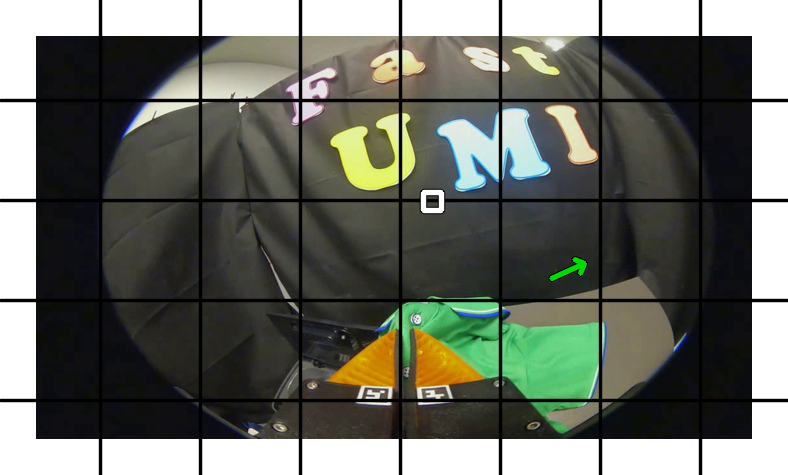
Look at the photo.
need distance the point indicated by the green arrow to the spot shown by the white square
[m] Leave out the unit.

0.715

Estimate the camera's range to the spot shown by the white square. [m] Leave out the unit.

0.766

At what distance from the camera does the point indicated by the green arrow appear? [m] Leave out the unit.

0.602

